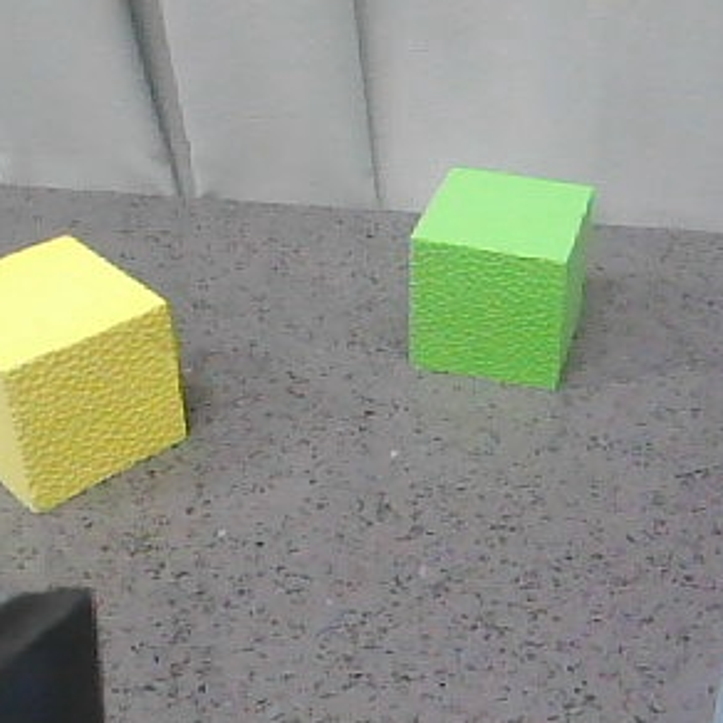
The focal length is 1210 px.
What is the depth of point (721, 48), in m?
0.538
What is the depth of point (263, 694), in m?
0.357
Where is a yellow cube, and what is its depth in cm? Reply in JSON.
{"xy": [48, 347], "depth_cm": 38.7}
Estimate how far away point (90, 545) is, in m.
0.402
